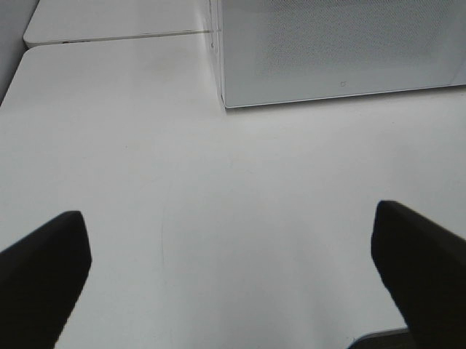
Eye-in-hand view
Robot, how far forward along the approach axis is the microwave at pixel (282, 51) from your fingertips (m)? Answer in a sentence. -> Along where the gripper points, the separation between its tips and the microwave is 0.38 m.
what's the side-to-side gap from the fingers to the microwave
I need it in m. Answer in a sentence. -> Relative to the jaws, the side-to-side position of the microwave is 0.07 m to the right.
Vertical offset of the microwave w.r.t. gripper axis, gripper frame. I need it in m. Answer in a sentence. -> For the arm to point straight at the microwave, its up/down shift in the gripper's own frame is 0.04 m up.
